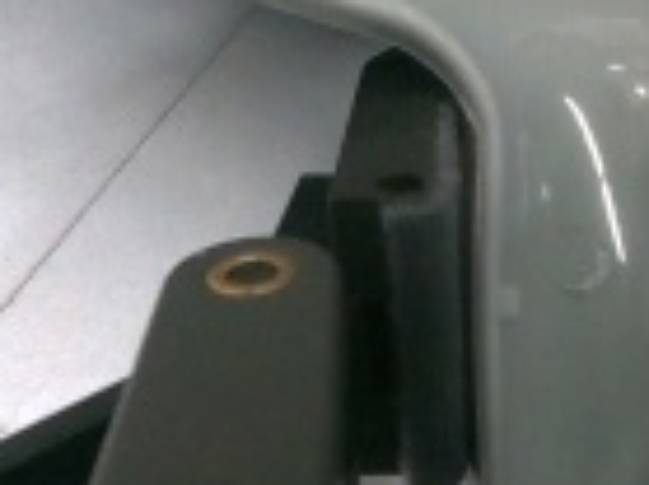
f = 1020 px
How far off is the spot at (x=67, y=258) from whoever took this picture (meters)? It's roughly 0.114 m from the lens.
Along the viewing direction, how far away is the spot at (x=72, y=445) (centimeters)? Looks like 7.9 cm.
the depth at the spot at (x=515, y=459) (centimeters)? I'd say 8.3 cm.
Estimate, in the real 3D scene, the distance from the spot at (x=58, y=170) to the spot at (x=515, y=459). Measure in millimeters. Just about 59 mm.
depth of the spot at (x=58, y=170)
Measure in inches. Looks like 4.5 in.
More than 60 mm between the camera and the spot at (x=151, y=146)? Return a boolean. True
